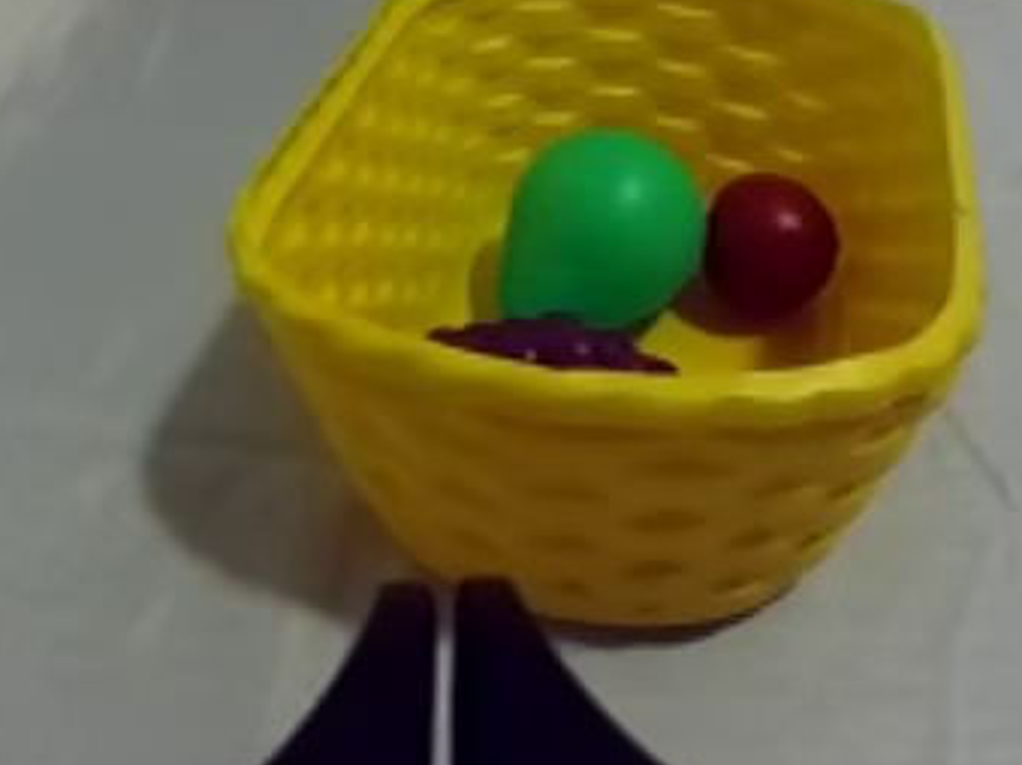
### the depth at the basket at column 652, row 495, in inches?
10.2

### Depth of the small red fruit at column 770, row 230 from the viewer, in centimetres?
39.0

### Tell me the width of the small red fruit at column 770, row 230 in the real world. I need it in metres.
0.046

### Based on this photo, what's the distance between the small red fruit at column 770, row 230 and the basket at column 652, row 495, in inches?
6.4

